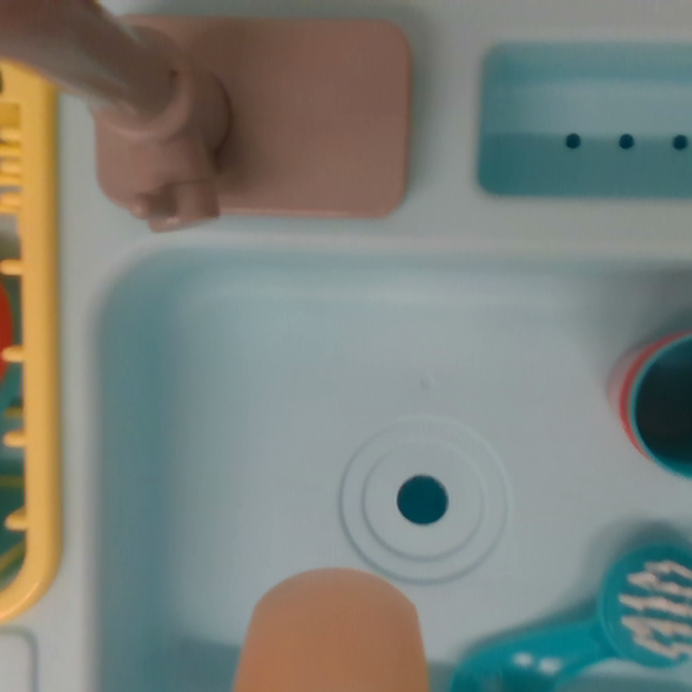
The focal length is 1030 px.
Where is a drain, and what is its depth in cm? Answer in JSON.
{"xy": [424, 502], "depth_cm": 36.3}
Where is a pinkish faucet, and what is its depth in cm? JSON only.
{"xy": [157, 108], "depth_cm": 22.7}
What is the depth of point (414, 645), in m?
0.148
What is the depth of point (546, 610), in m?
0.361
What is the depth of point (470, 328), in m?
0.353
